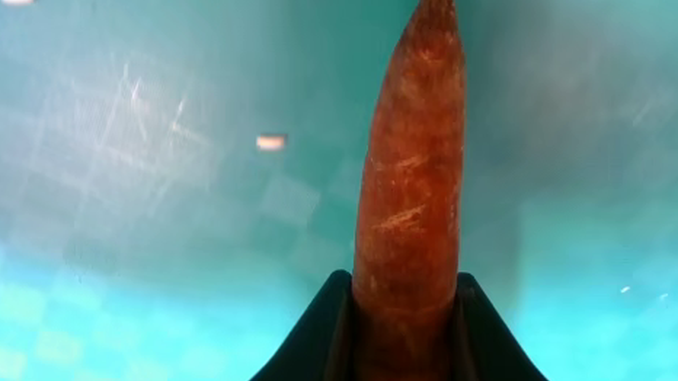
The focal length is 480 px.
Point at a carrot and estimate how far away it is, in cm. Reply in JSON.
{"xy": [405, 274], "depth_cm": 7.5}
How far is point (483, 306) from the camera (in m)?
0.078
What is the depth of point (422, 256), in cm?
7.6
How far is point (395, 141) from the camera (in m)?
0.078
